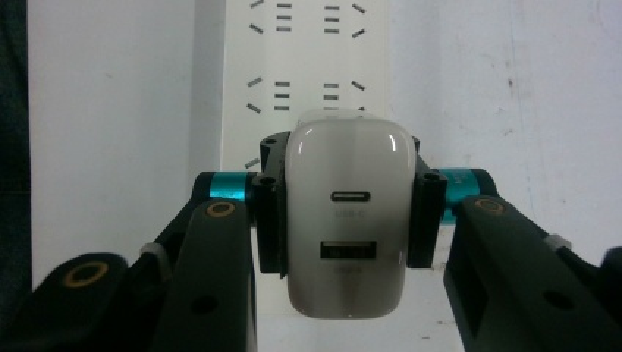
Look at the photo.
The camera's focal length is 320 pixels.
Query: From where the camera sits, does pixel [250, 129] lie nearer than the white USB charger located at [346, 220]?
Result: No.
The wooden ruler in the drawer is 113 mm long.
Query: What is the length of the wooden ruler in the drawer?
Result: 113 mm
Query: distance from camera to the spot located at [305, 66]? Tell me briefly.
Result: That's 166 millimeters.
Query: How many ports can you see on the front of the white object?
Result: Two
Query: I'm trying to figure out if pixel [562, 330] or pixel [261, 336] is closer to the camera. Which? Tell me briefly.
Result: Pixel [562, 330] is closer to the camera.
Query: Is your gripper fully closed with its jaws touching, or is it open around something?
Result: Open around an object
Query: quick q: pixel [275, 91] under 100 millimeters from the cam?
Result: No.
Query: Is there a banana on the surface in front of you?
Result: No, there isn't.
